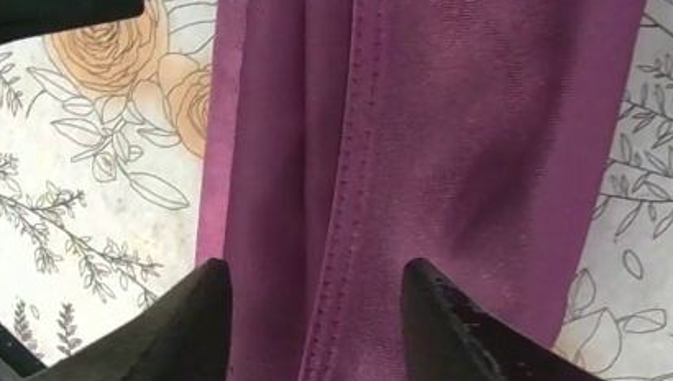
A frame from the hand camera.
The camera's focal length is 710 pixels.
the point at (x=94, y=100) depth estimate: 20.3 cm
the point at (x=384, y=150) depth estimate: 15.4 cm
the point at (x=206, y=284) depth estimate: 12.6 cm
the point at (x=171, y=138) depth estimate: 19.8 cm
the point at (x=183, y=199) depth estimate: 20.2 cm
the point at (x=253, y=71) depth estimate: 15.7 cm
